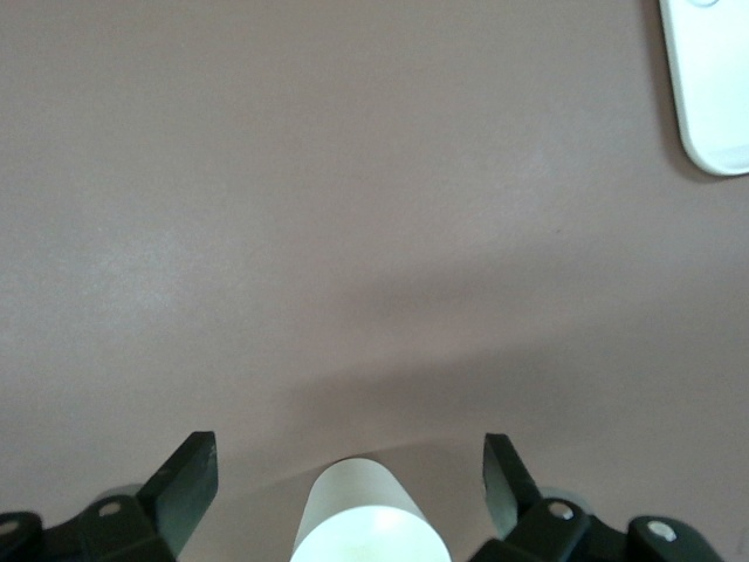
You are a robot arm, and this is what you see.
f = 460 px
### Tell me the up/down offset of the white cup relative to the end effector's line of sight in the wrist image. (in millimeters)
44 down

### How far do I shift left or right to line up with the white cup? (in millimeters)
2 right

### Looking down the gripper's axis, how far ahead of the tips is the white cup? (in millimeters) Leave out the unit.
33

